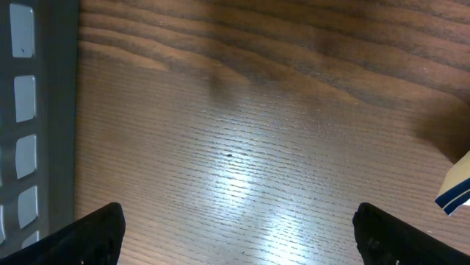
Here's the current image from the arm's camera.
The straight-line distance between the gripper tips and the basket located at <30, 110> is 13.8 cm.
